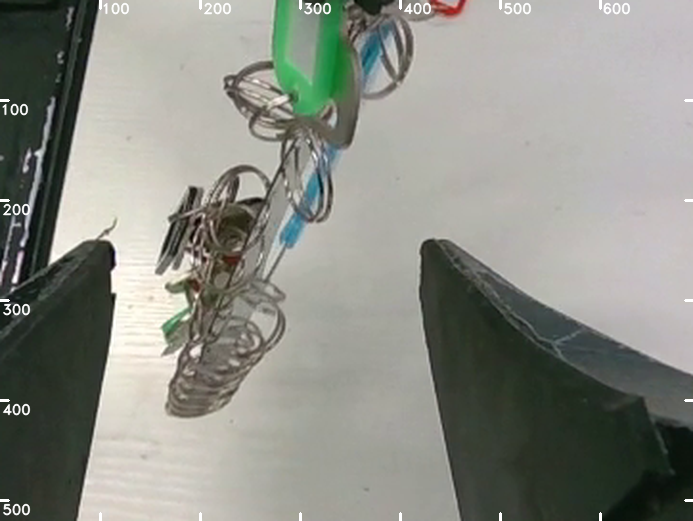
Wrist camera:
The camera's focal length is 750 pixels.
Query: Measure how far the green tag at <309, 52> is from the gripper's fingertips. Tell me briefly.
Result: The green tag at <309, 52> is located 42mm from the end effector's fingertips.
